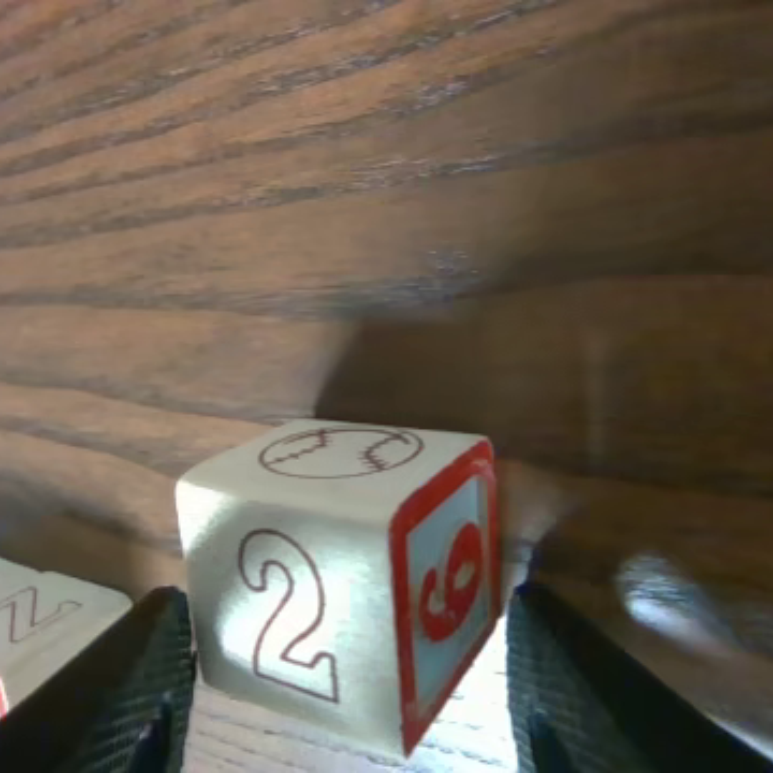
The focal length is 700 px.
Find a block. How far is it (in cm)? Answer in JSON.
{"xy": [338, 516], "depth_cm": 7.4}
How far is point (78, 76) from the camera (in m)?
0.119
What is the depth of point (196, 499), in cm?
8.4
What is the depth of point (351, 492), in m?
0.078
